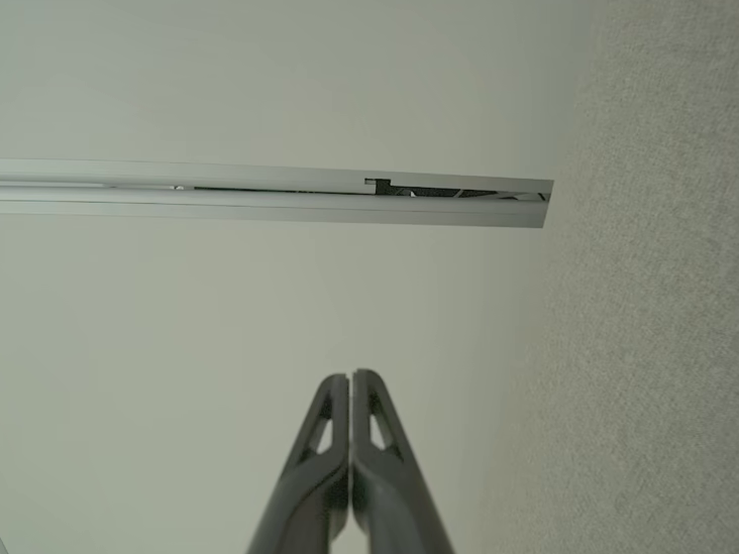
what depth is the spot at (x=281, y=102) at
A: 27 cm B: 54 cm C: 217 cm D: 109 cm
B
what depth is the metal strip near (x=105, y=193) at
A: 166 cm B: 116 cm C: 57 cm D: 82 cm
C
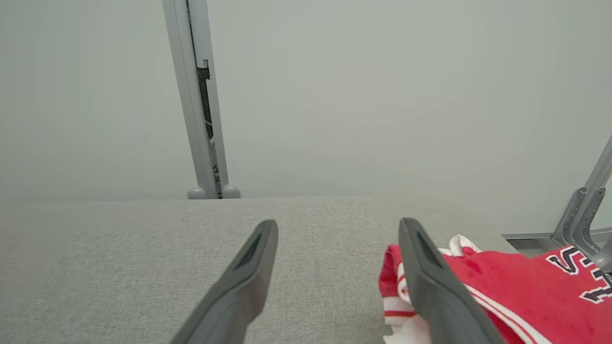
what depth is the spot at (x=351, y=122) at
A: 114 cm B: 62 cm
B
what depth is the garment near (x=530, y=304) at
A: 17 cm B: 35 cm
A
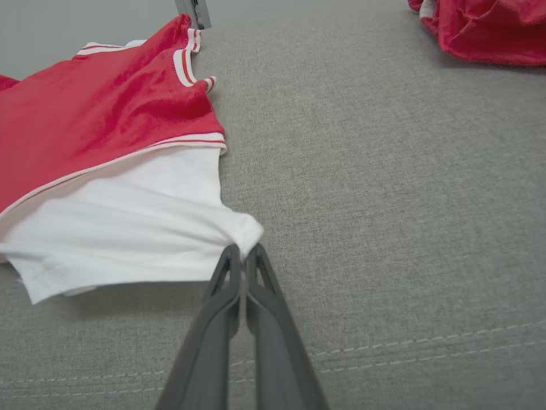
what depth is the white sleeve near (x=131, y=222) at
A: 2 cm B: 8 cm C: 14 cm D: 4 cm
C
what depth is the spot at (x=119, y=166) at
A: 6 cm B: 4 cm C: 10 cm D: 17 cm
D
